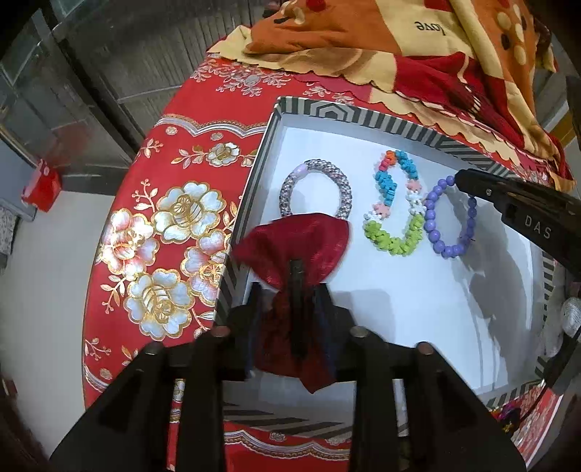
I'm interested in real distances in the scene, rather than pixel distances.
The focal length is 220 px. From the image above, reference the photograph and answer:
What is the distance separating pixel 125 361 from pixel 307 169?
220 millimetres

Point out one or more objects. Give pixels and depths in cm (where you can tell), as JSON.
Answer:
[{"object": "dark red pouch", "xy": [294, 240], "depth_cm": 12.7}, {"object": "red box", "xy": [40, 185]}, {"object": "silver-grey bracelet", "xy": [315, 191]}, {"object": "purple bracelet", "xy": [450, 218]}, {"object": "multicoloured bead bracelet", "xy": [396, 211]}, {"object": "red floral tablecloth", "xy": [163, 232], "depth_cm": 16.2}]

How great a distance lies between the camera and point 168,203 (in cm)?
16.9

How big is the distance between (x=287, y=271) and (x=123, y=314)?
0.464 ft

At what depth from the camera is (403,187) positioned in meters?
0.168

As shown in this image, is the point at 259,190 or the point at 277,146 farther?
the point at 277,146

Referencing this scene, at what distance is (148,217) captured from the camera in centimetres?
16.4

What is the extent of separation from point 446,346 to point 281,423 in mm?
135

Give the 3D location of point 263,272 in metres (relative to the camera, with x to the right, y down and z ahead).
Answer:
(-0.014, 0.020, 0.127)

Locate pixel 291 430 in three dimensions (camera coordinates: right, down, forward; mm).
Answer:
(2, 106, 89)

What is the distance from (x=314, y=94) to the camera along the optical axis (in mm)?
213

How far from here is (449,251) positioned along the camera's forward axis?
0.147 meters

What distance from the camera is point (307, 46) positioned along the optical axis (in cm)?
21.9

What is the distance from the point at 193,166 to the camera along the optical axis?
18.2 centimetres

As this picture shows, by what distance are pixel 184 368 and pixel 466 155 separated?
0.261 metres

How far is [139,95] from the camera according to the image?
0.577m

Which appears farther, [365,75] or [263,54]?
[263,54]

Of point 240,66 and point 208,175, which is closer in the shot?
point 208,175
